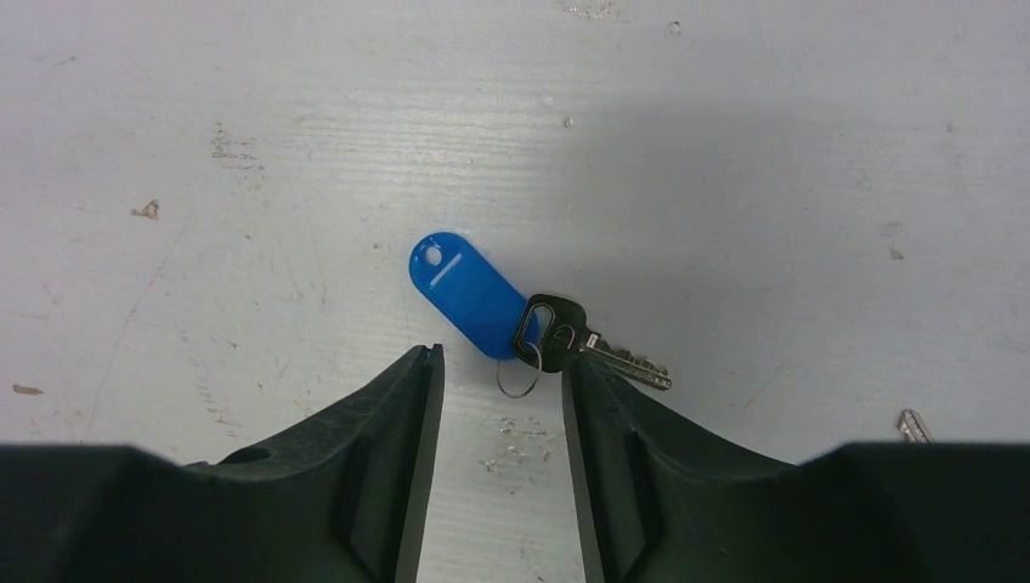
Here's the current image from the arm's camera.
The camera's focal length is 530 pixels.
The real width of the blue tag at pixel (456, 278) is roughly 2.2 centimetres.
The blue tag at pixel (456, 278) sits 16.7 centimetres from the camera.
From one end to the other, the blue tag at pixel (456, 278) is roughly 4.2 centimetres.
